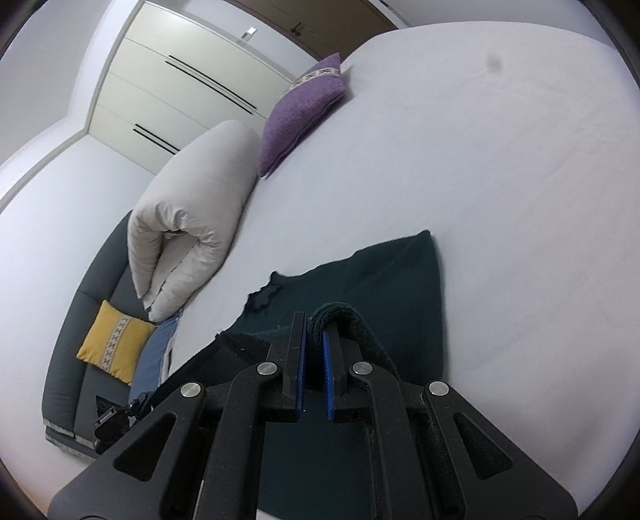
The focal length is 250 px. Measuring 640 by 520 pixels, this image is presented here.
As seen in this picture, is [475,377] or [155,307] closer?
[475,377]

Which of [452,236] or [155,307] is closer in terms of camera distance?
[452,236]

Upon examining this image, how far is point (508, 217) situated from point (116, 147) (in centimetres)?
320.9

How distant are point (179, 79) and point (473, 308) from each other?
258.4 cm

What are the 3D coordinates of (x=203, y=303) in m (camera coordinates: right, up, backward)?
(-0.360, -0.135, -0.741)

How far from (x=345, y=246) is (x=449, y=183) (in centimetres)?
13.8

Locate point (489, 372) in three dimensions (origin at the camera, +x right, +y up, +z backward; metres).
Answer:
(0.106, -0.067, -0.111)

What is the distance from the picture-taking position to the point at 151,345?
1.007 m

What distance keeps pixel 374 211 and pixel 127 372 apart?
146.6 cm

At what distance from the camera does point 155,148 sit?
2.021m

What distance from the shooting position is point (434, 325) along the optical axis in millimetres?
173

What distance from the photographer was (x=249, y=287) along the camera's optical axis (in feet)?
1.575

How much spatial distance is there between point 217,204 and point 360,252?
1.970 ft

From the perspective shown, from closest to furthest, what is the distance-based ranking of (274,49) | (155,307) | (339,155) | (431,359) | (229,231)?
(431,359), (339,155), (229,231), (155,307), (274,49)

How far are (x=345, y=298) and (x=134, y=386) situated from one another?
4.219 feet

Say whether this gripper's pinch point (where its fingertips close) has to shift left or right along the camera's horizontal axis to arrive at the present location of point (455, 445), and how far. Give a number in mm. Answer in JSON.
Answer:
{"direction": "right", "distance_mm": 37}

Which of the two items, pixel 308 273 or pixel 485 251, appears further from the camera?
pixel 308 273

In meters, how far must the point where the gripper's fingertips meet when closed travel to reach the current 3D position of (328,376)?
0.050

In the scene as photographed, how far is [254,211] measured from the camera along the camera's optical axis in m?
0.710

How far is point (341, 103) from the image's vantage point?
58.3cm

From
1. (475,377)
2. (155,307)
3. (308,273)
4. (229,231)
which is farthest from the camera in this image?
(155,307)

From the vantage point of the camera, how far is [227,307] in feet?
1.774

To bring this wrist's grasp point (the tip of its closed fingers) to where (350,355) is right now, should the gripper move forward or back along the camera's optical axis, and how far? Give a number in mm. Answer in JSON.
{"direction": "back", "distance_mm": 37}

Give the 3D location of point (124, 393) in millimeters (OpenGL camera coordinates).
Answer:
(-1071, -744, -943)

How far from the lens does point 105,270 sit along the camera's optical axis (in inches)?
50.47

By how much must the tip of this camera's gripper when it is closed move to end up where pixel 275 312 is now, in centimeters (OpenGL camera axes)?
(-5.7, -3.6, -21.7)

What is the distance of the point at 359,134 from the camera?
15.77 inches
